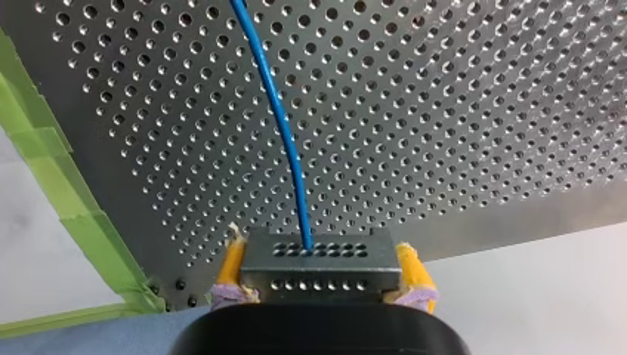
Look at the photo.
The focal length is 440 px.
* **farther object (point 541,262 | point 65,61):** Point 541,262.
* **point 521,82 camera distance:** 36 centimeters.
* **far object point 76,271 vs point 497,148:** Point 76,271.
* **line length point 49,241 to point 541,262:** 51 centimeters.
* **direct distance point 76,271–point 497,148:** 43 centimeters.
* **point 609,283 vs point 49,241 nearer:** Point 49,241.
